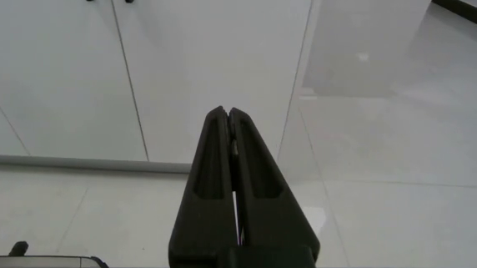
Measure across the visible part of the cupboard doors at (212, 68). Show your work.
Real span ~ 38.2 cm
Opposite edges: (128, 68), (295, 68)
Apparent span = 295 - 128 = 167 px
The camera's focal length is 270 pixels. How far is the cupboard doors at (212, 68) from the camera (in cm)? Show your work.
Depth = focal length * real span / apparent span = 270 * 38.2 / 167 = 61.8 cm
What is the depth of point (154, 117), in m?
0.73
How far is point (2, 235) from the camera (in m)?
0.79
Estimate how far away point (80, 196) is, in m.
0.87
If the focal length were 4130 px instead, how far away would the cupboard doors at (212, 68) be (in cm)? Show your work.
Depth = focal length * real span / apparent span = 4130 * 38.2 / 167 = 944.7 cm
